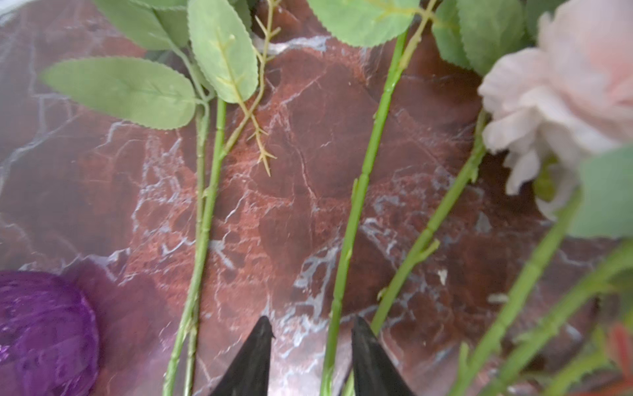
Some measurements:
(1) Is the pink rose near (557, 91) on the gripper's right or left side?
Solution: It's right for the pink rose near (557, 91).
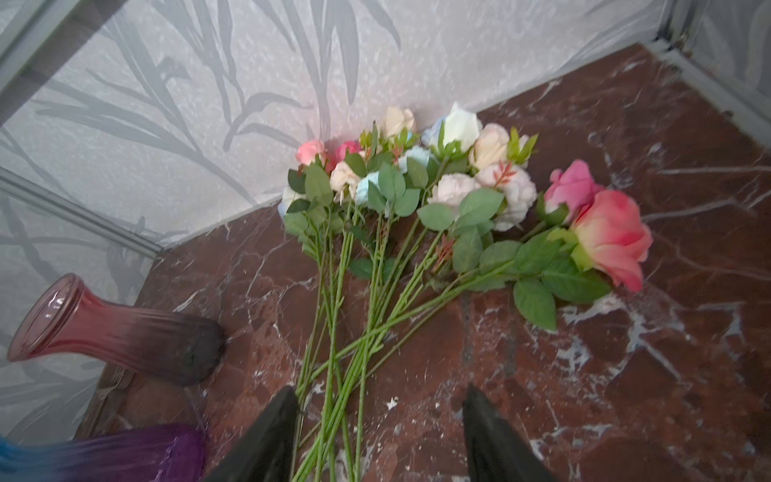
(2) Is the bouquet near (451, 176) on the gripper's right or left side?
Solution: It's right for the bouquet near (451, 176).
